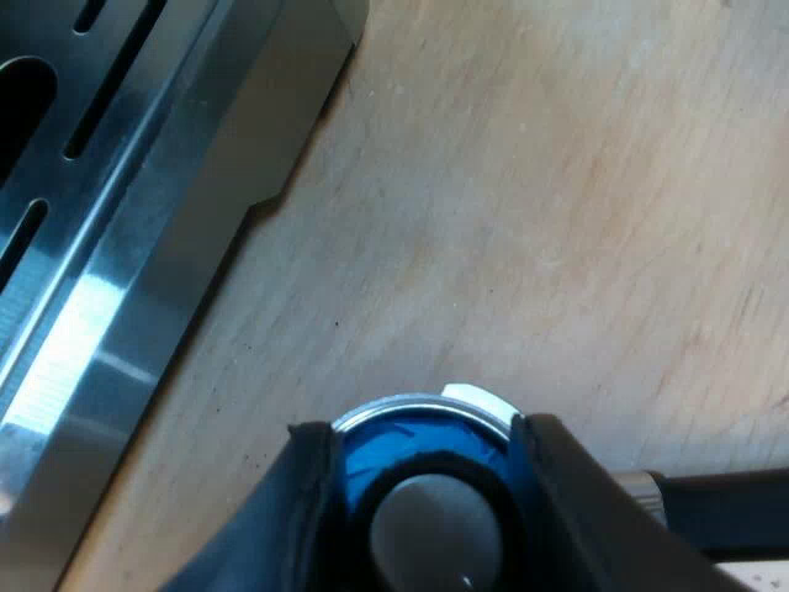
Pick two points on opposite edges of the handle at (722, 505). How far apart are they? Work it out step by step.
Physical span ≈ 2.1 cm
Opposite edges: (721, 475), (726, 560)
Span in pixels = √((726 − 721)² + (560 − 475)²) = 85 px
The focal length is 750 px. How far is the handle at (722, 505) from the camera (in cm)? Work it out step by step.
Distance from the camera = focal length × physical span ÷ span in pixels = 750 × 2.1 ÷ 85 = 18.5 cm
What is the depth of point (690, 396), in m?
0.22
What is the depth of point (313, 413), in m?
0.22
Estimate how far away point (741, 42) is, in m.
0.25
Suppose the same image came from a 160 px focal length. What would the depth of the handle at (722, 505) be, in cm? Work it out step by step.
Distance from the camera = focal length × physical span ÷ span in pixels = 160 × 2.1 ÷ 85 = 4.0 cm
